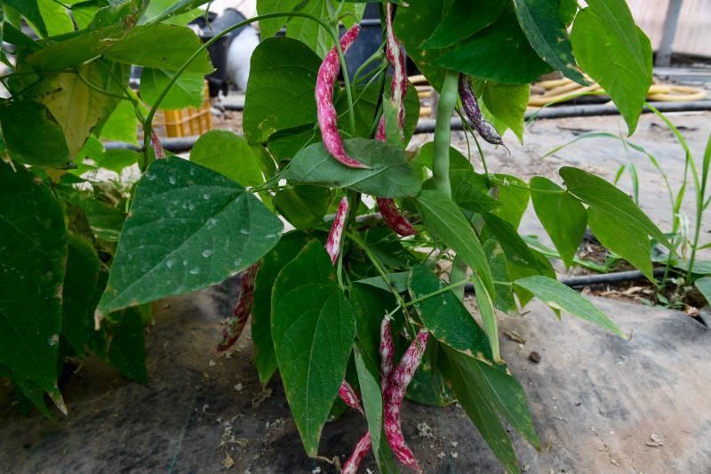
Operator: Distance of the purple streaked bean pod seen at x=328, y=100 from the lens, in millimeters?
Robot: 620 millimeters
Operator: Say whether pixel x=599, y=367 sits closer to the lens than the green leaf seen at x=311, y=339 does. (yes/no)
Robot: no
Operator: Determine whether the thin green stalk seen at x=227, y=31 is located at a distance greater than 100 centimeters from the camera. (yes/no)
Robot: no
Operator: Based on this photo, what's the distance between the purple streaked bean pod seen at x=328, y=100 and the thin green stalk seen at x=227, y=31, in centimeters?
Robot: 11.5 centimeters
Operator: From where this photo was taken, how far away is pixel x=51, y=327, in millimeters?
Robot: 641 millimeters
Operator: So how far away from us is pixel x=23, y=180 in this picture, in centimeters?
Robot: 65.4 centimeters
